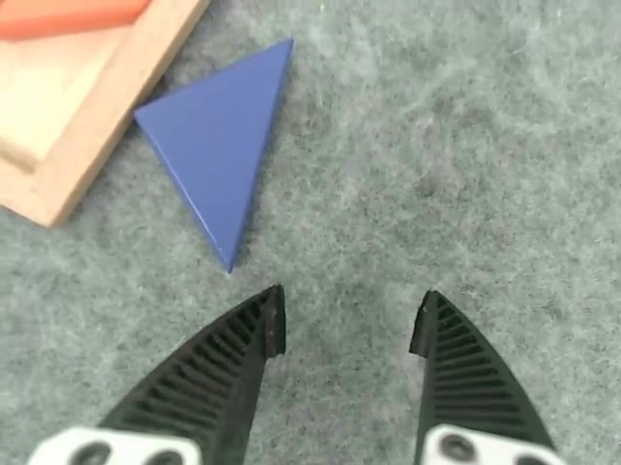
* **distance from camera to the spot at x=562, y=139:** 14.9 cm.
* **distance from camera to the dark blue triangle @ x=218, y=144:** 11.5 cm.
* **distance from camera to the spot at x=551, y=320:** 15.0 cm.
